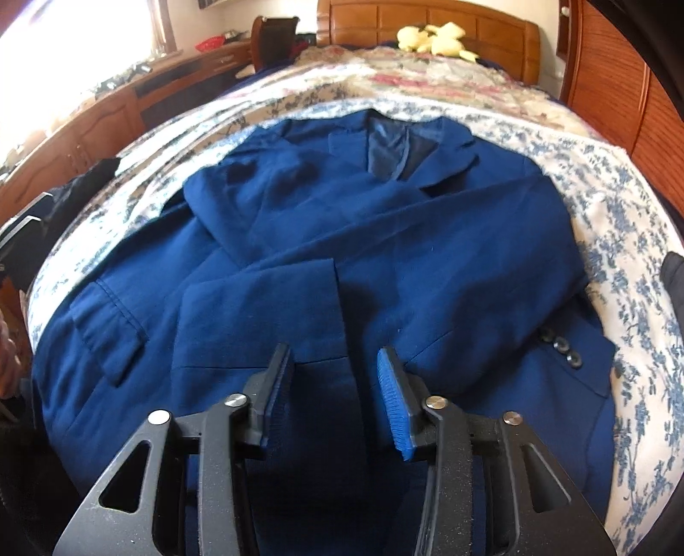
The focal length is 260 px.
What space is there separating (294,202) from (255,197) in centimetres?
4.0

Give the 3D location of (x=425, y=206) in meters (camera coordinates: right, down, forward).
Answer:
(0.071, -0.061, 0.195)

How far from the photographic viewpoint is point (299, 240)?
7.78 inches

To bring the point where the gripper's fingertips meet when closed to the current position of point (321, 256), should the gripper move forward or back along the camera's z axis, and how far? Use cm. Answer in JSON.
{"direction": "forward", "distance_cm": 4.2}

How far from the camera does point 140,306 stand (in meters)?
0.163

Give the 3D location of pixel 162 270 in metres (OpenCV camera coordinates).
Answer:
(-0.147, -0.012, 0.189)

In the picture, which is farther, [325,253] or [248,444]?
[325,253]

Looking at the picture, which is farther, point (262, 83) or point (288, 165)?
point (262, 83)

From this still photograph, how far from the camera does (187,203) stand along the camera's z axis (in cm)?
24.8

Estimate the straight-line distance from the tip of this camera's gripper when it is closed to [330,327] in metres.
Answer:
0.015

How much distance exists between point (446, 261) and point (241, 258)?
14.8cm

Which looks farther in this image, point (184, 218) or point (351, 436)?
point (184, 218)

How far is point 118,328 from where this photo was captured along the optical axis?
0.146 meters

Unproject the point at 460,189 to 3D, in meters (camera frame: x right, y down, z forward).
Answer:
(0.131, -0.098, 0.240)

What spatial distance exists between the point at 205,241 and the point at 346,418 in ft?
0.608

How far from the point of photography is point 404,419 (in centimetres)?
7.1

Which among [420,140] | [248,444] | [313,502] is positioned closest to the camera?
[248,444]

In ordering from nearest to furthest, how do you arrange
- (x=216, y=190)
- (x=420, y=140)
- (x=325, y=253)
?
(x=325, y=253), (x=216, y=190), (x=420, y=140)

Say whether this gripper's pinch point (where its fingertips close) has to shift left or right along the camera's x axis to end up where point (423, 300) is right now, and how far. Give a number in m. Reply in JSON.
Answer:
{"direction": "right", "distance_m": 0.050}

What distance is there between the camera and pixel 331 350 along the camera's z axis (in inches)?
4.83

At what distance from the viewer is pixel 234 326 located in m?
0.131

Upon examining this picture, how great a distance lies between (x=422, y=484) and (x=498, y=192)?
0.806ft

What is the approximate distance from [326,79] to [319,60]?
0.567 metres

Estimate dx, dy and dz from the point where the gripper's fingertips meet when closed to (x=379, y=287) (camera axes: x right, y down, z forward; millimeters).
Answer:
(26, -34, 29)

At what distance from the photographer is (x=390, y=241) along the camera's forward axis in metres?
0.178

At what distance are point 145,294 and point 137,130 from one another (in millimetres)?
1234

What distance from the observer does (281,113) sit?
18.29 inches
